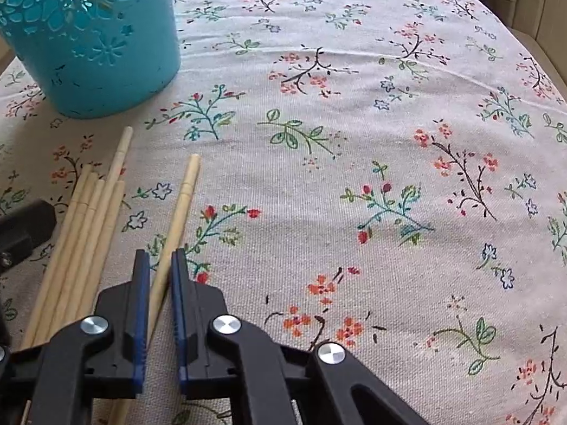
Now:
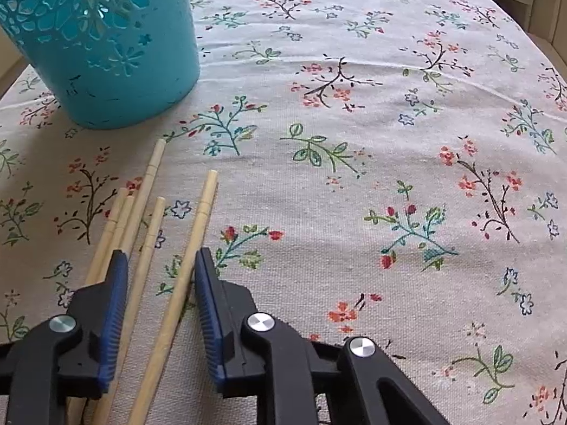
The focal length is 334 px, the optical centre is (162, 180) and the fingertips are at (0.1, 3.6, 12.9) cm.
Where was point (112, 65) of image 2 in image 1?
[96, 55]
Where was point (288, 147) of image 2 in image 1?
[265, 131]
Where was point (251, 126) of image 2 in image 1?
[230, 112]
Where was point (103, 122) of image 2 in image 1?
[87, 111]
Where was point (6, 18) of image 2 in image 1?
out of view
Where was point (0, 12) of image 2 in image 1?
out of view
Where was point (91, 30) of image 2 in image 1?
[76, 21]
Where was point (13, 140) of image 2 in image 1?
out of view
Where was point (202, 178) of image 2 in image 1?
[183, 161]
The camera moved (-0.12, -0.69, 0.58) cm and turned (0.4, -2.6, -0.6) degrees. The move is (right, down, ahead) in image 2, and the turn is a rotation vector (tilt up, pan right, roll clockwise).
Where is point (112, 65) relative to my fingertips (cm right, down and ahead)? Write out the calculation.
In image 1: (96, 55)
Lens distortion: small
With the camera's turn undone = (96, 55) rotated by (-0.4, 2.6, 0.6) degrees = (113, 58)
Parallax in y = 58 − 65 = -7 px, too small to triangulate
Depth by eye ≈ 16.5 cm
Right of the camera ≈ -2.6 cm
Down from the camera ≈ -5.9 cm
From the fingertips = (right, down, depth) − fingertips = (-2.6, -5.9, 16.5) − (0.1, 3.6, 12.9) = (-2.7, -9.5, 3.6) cm
Between the fingers? no
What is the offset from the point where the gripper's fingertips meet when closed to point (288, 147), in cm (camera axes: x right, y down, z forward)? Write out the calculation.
In image 1: (265, 131)
Lens distortion: small
With the camera's turn undone = (265, 131) rotated by (-0.4, 2.6, 0.6) degrees = (282, 134)
Parallax in y = 134 − 147 = -13 px
Pixels from centre = 134 − 180 = -46 px
Depth = (focal length × move down − pixels from centre × move ahead) ÷ parallax = (334 × (-0.69) − (-46) × 0.58) ÷ (-13) = (-230.46 − (-26.68)) ÷ (-13) = -203.78 ÷ (-13) = 15.7 cm
Right of the camera ≈ 6.2 cm
Down from the camera ≈ -1.6 cm
From the fingertips = (right, down, depth) − fingertips = (6.2, -1.6, 15.7) − (0.1, 3.6, 12.9) = (6.1, -5.2, 2.8) cm
Between the fingers? no
